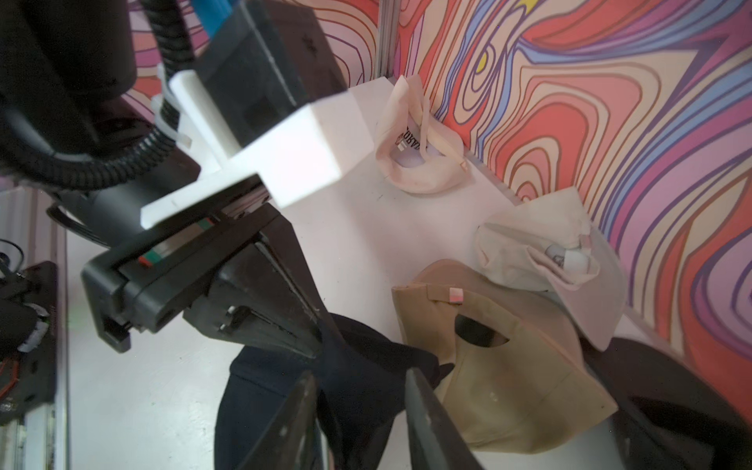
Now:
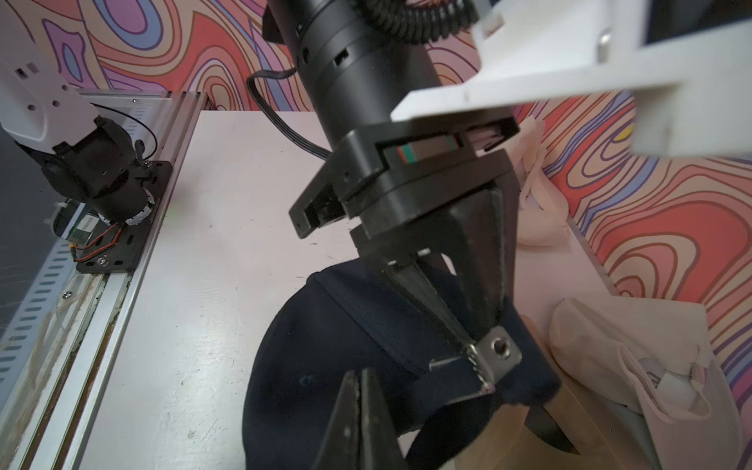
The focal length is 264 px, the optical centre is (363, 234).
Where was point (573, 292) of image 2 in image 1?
[486, 216]
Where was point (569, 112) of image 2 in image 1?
[436, 58]
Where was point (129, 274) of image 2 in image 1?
[50, 402]
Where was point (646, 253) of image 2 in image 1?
[528, 160]
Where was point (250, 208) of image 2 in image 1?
hidden
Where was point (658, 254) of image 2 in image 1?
[535, 157]
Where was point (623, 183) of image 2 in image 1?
[494, 108]
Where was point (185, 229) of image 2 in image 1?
hidden
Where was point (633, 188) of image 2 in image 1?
[502, 109]
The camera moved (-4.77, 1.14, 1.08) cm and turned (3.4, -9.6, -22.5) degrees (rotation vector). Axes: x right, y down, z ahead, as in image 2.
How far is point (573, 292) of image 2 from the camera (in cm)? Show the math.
Same point in image 1: (486, 216)
Lens distortion: small
With the camera's turn undone = (486, 216) rotated by (-3.4, 9.6, 22.5) degrees = (538, 293)
Shift in x = 538 - 573 = -35 px
Pixels from centre = 538 - 363 = 175 px
Depth = (focal length · move right - pixels from centre · move ahead) / shift = (264 · (-4.77) - 175 · 1.08) / (-35) = (-1259.28 - 189) / (-35) = -1448.28 / (-35) = 41.4 cm
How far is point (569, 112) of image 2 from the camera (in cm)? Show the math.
Same point in image 1: (436, 58)
Lens distortion: small, but non-square pixels can throw off triangulation
Estimated depth ≈ 52.3 cm
